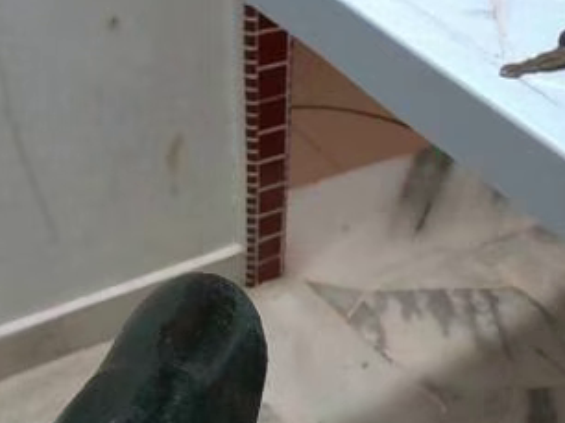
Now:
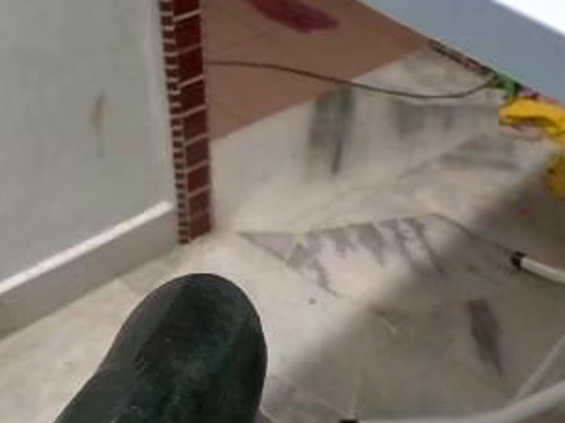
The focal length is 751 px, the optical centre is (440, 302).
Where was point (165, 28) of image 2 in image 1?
[248, 77]
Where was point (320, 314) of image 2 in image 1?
[369, 381]
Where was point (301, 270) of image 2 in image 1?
[361, 330]
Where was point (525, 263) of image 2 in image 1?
out of view
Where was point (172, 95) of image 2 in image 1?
[251, 142]
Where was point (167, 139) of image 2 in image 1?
[242, 183]
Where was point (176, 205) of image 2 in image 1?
[245, 249]
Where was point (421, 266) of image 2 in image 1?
[488, 344]
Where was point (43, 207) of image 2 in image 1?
[109, 238]
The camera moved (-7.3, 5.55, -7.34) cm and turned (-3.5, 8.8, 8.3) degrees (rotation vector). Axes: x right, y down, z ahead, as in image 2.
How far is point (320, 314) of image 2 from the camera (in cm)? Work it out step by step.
Match in image 1: (369, 381)
Lens distortion: small
Without the rotation = (369, 381) rotated by (3.5, -8.8, -8.3) degrees = (260, 354)
Disparity in x = 260 − 320 = -60 px
Pixels from centre = 260 − 440 = -180 px
Depth = (focal length × move right − pixels from centre × move ahead) / disparity = (751 × (-7.3) − (-180) × (-7.34)) / (-60) = (-5482.3 − 1321.2) / (-60) = -6803.5 / (-60) = 113.4 cm
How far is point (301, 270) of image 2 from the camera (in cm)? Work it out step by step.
Match in image 1: (361, 330)
Lens distortion: small
Without the rotation = (361, 330) rotated by (3.5, -8.8, -8.3) degrees = (244, 304)
Disparity in x = 244 − 301 = -57 px
Pixels from centre = 244 − 440 = -196 px
Depth = (focal length × move right − pixels from centre × move ahead) / disparity = (751 × (-7.3) − (-196) × (-7.34)) / (-57) = (-5482.3 − 1438.64) / (-57) = -6920.94 / (-57) = 121.4 cm
